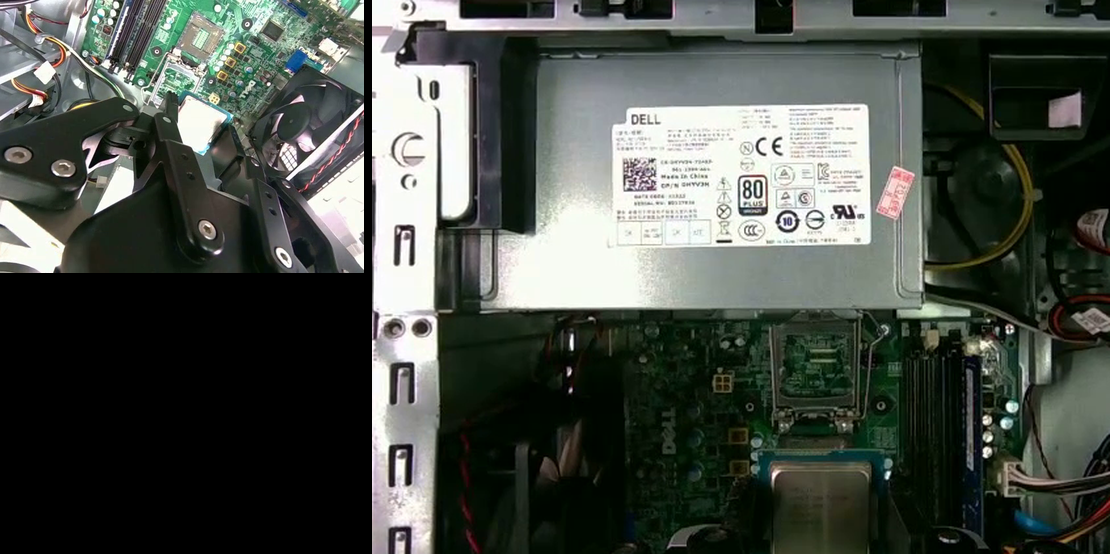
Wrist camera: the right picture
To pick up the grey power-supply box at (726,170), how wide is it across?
7.9 centimeters
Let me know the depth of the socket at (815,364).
I'd say 29.7 centimeters.
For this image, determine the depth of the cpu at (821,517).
Roughly 15.1 centimeters.
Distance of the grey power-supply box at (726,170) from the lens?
15.6 centimeters.
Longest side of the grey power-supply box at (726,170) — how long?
close to 11.6 centimeters
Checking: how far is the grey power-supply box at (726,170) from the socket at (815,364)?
My estimate is 16.4 centimeters.
